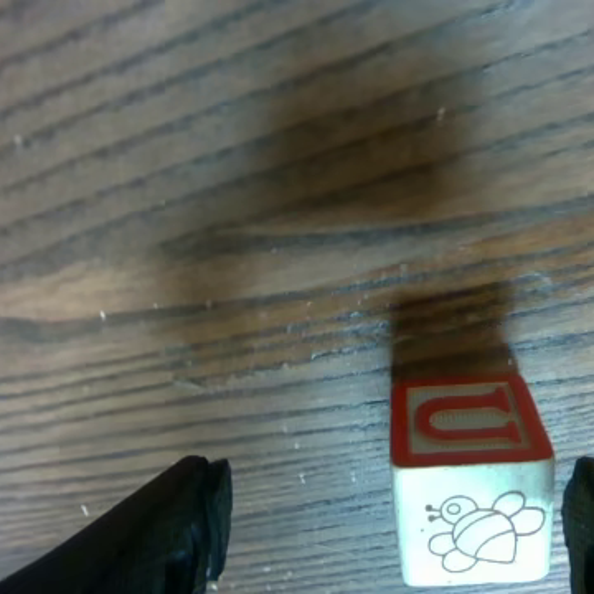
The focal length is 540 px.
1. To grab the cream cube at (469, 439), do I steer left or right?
Right.
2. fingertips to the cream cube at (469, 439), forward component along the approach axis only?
Approximately 0.9 centimeters.
